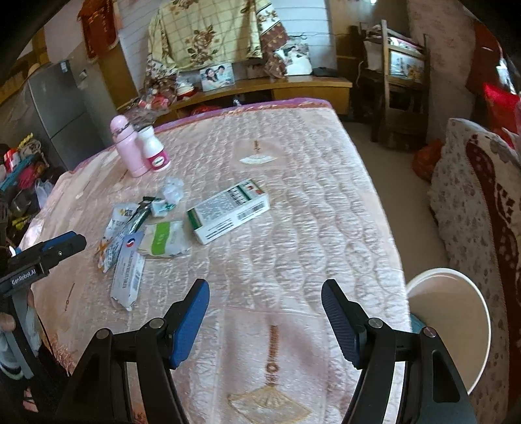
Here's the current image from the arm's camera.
> Judging by the image, which way, down or up, should the small box at (245, 201) go to reach the pink bottle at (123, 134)?
up
> Answer right or left: where is the small box at (245, 201) relative to the pink bottle in the photo?
right
